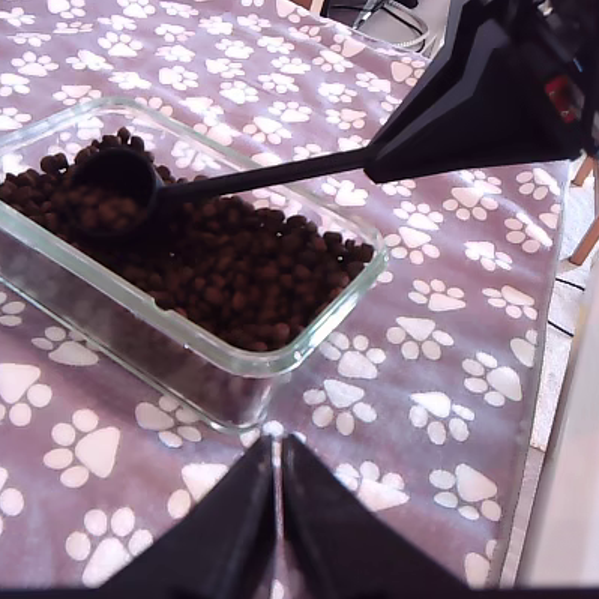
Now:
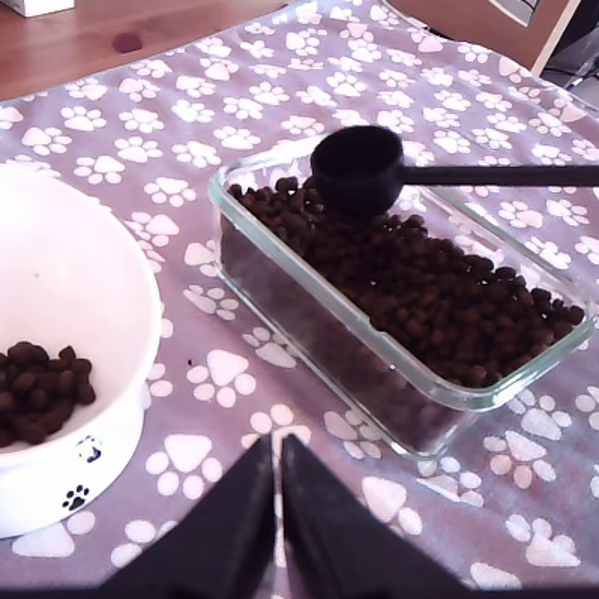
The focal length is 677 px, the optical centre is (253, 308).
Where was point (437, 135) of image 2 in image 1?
[223, 87]
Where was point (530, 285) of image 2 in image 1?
[322, 230]
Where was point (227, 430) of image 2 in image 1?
[25, 452]
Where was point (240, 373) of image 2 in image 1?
[33, 383]
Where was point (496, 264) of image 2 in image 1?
[287, 214]
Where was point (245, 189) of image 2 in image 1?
[3, 176]
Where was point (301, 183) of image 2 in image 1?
[71, 159]
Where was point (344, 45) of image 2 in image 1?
[113, 3]
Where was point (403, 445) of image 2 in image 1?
[220, 422]
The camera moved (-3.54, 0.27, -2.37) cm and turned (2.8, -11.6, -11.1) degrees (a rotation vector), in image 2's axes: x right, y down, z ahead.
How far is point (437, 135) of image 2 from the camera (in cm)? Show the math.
Match in image 1: (223, 87)
Lens distortion: small
Corrected for the turn = (223, 87) rotated by (-2.8, 11.6, 11.1) degrees = (400, 131)
Parallax in x = 400 - 437 = -37 px
Pixels from centre = 400 - 253 = 147 px
Depth = (focal length · move right - pixels from centre · move ahead) / parallax = (677 · (-3.54) - 147 · (-2.37)) / (-37) = (-2396.58 - (-348.39)) / (-37) = -2048.19 / (-37) = 55.4 cm
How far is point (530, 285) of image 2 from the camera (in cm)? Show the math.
Match in image 1: (322, 230)
Lens distortion: small
Corrected for the turn = (322, 230) rotated by (-2.8, 11.6, 11.1) degrees = (475, 290)
Parallax in x = 475 - 530 = -55 px
Pixels from centre = 475 - 253 = 222 px
Depth = (focal length · move right - pixels from centre · move ahead) / parallax = (677 · (-3.54) - 222 · (-2.37)) / (-55) = (-2396.58 - (-526.14)) / (-55) = -1870.44 / (-55) = 34.0 cm
